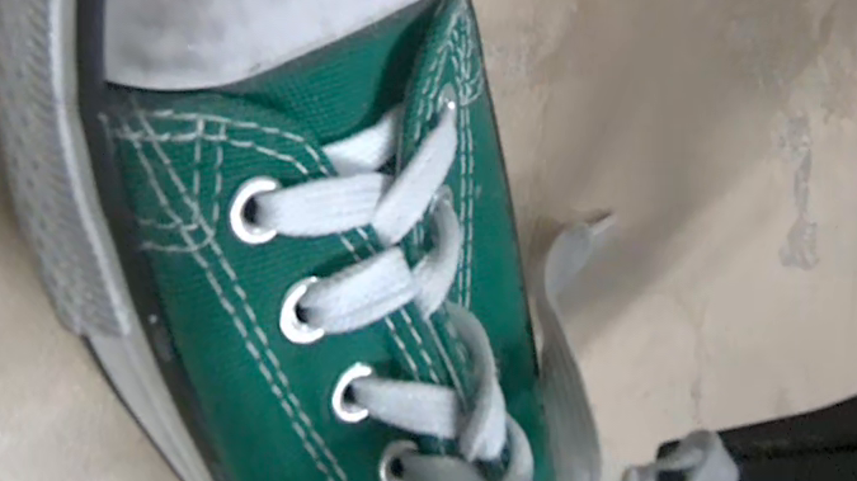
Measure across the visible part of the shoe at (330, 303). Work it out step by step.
Actual span ≈ 7.9 cm
Opposite edges: (128, 405), (512, 212)
Span in the image = √((512 - 128)² + (405 - 212)²) = 430 px
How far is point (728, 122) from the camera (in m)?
0.28
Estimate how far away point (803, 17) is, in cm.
31.7
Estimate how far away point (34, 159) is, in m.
0.12
